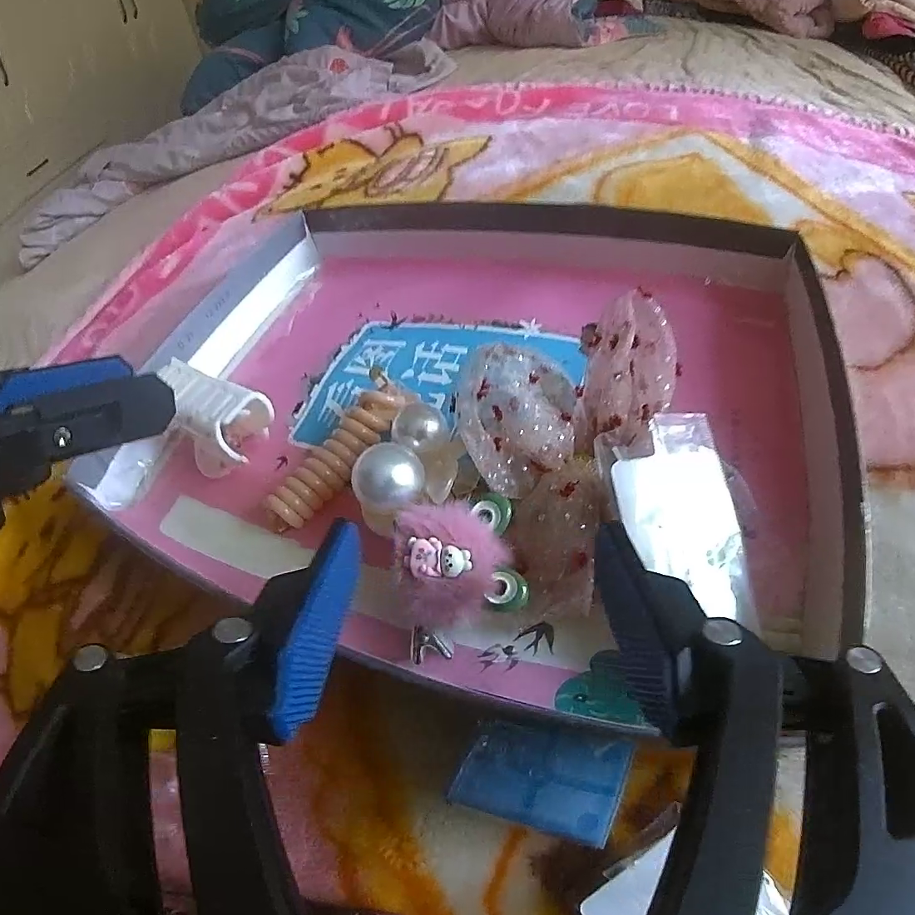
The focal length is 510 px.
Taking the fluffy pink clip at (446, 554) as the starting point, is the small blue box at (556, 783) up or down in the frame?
down
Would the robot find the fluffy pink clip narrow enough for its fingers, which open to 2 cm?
no
